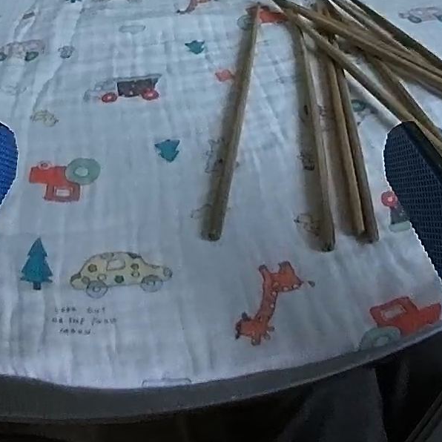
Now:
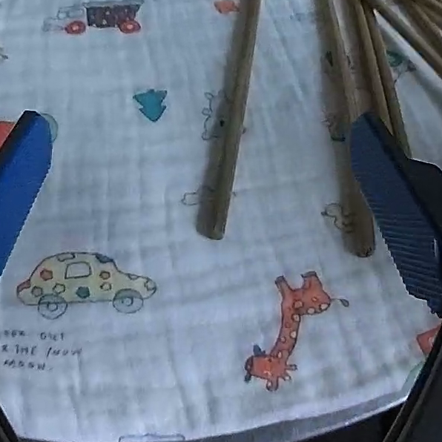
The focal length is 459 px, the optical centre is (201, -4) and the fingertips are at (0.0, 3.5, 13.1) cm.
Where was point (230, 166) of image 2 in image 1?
[225, 190]
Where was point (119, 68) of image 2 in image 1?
[143, 125]
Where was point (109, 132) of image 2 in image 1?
[137, 170]
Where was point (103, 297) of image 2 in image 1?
[133, 282]
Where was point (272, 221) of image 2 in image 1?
[257, 227]
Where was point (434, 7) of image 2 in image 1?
[397, 62]
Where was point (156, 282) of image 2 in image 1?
[171, 270]
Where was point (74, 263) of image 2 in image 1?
[113, 260]
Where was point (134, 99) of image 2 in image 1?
[155, 146]
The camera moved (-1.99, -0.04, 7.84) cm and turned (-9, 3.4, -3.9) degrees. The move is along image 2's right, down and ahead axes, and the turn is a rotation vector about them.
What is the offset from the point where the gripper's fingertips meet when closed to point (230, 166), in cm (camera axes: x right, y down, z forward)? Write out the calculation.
Same point in image 1: (225, 190)
Lens distortion: too large to triangulate
Depth ≈ 18.4 cm
Right of the camera ≈ 1.2 cm
Down from the camera ≈ 7.2 cm
From the fingertips = (right, down, depth) - fingertips = (1.2, 7.2, 18.4) - (0.0, 3.5, 13.1) = (1.2, 3.7, 5.3) cm
Between the fingers? no
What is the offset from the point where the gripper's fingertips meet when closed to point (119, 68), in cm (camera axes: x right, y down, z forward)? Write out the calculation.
Same point in image 1: (143, 125)
Lens distortion: too large to triangulate
Depth ≈ 22.7 cm
Right of the camera = (x - centre x) * depth / focal length = (119 - 201) * 22.7 / 459 = -4.1 cm
Down from the camera = (y - centre y) * depth / focal length = (68 - (-4)) * 22.7 / 459 = 3.6 cm
From the fingertips = (right, down, depth) - fingertips = (-4.1, 3.6, 22.7) - (0.0, 3.5, 13.1) = (-4.1, 0.1, 9.6) cm
Between the fingers? no
